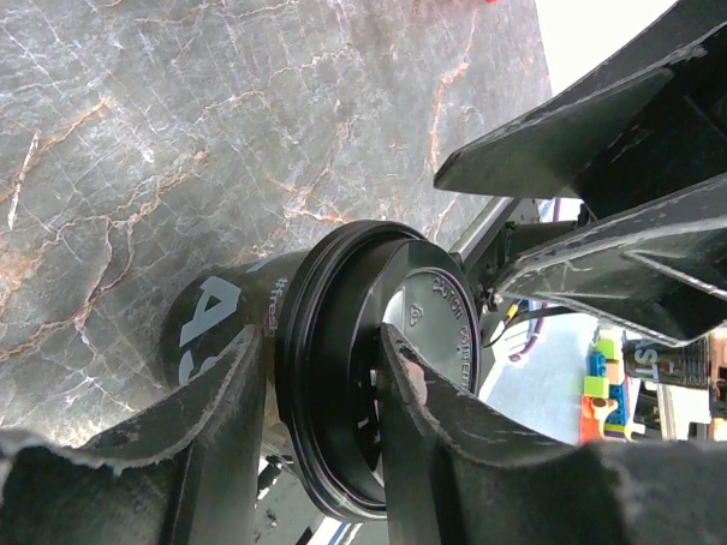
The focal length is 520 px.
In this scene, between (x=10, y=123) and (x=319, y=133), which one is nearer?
(x=10, y=123)

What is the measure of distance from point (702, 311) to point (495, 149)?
0.285 feet

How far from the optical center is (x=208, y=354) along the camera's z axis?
168 mm

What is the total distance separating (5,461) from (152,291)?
0.583 ft

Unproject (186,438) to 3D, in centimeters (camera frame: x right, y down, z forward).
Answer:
(-2.5, 2.3, 7.1)

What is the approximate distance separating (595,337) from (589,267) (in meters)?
0.687

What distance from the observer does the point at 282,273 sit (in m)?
0.154

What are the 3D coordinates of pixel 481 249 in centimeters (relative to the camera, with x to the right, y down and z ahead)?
(9.7, -2.0, 44.1)

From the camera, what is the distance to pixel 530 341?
0.541m

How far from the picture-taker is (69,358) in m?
0.171

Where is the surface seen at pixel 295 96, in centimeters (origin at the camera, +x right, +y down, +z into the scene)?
(-3.6, -9.2, 26.8)

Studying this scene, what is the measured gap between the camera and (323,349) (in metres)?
0.131

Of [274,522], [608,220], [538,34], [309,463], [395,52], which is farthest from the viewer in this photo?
[538,34]

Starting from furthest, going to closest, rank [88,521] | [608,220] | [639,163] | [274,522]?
[274,522], [639,163], [608,220], [88,521]

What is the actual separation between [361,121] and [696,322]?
0.208 metres

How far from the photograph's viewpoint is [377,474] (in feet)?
0.432

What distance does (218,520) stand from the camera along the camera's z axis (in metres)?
0.075

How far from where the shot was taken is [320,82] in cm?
28.6

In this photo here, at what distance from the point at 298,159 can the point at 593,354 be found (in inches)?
24.81

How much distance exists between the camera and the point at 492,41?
1.627 ft

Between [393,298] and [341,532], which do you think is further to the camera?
[341,532]

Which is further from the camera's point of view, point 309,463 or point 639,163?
point 639,163

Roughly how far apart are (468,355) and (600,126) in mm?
86
